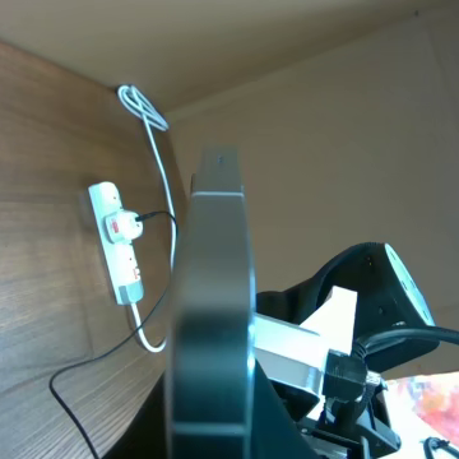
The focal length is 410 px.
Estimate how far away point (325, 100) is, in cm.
93.3
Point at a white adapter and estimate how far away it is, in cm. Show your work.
Pixel: (119, 225)
Edges: (108, 182), (138, 299)
Size in pixels = sqrt((138 - 108)^2 + (299 - 182)^2) = 121 px
True size: about 20.1 cm
Distance = focal length * true size / size in pixels = 410 * 20.1 / 121 = 68.1 cm
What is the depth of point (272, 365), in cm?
14.5
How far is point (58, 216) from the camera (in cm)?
58.7
